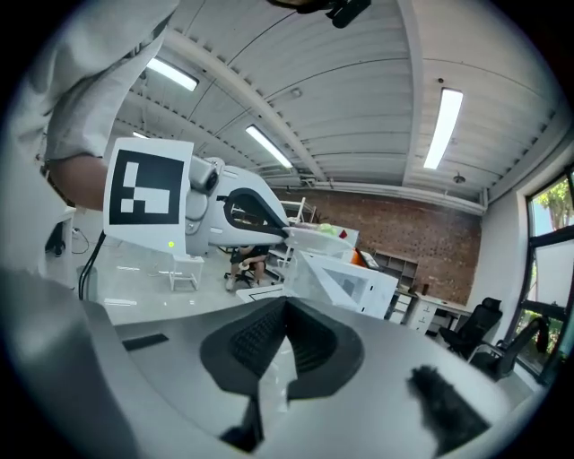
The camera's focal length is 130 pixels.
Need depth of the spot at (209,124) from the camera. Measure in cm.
Roughly 224.6cm.

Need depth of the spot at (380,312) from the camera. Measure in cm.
Roughly 47.5cm.

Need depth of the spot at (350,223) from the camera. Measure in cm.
Roughly 291.0cm.

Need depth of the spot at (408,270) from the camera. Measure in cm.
Roughly 200.7cm.

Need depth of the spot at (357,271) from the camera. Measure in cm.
Roughly 51.8cm.

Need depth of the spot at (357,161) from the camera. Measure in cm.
Roughly 236.9cm.

